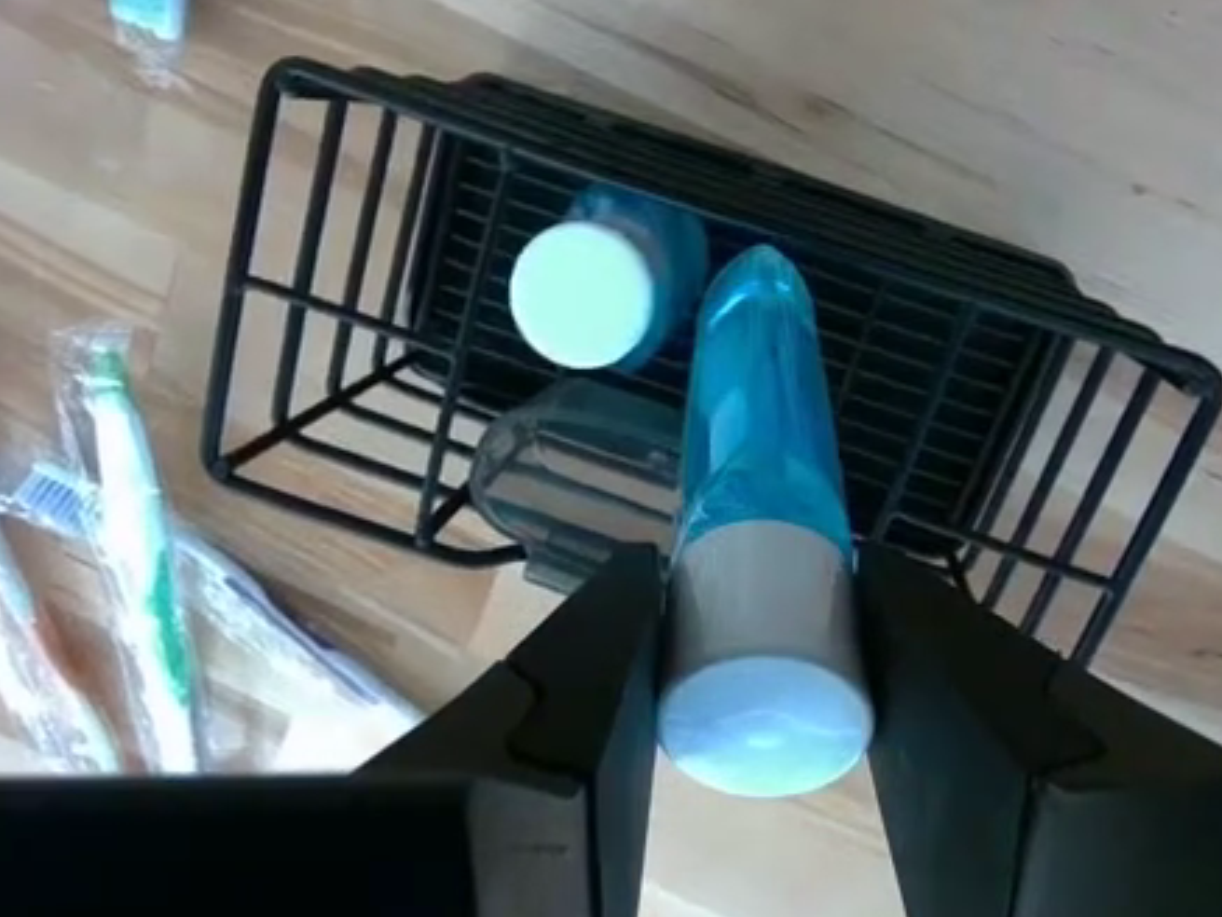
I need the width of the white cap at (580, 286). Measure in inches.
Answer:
About 0.9in.
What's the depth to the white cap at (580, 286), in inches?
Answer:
About 5.2in.
